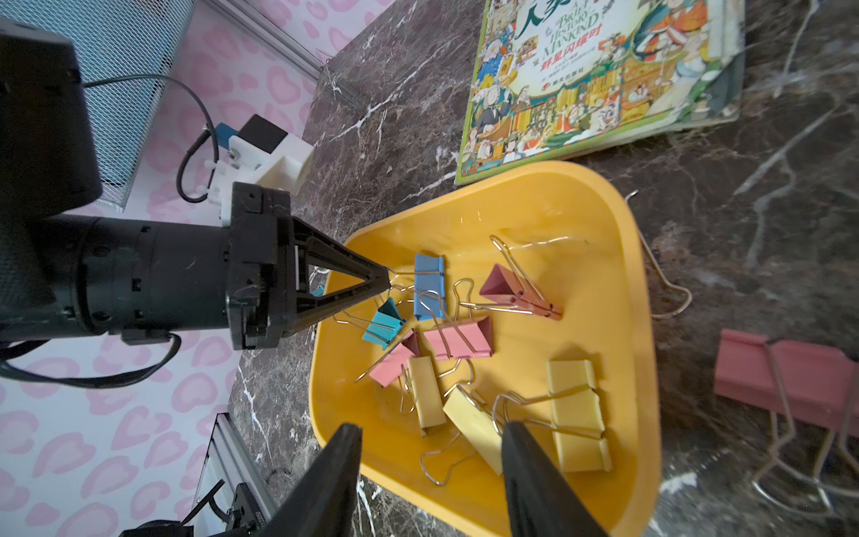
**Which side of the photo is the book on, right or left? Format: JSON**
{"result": "right"}

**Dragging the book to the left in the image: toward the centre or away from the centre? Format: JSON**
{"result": "toward the centre"}

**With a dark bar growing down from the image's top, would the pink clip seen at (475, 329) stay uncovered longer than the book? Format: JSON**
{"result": "yes"}

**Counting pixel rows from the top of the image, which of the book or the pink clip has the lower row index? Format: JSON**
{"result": "the book"}

